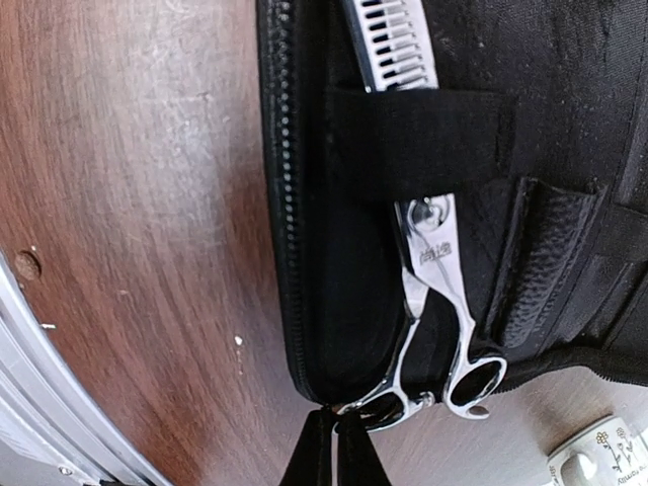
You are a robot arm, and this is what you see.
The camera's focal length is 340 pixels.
How far off is point [484, 233] from whoever took this picture? (Unit: millimetres)
The camera is 74 mm from point [484, 233].
Estimate how far from the lens the black zip case at [567, 101] is. (Unit: millimetres)
Looks like 58 mm.
What's the distance between point [83, 211] and point [216, 203]? (Unit: millimetres)
About 35 mm.
At what distance from the camera does point [83, 211] appear? (Unit: millimetres)
About 68 mm.
Estimate the distance between the camera and point [246, 148]. (Unit: millimetres)
It's about 65 mm away.
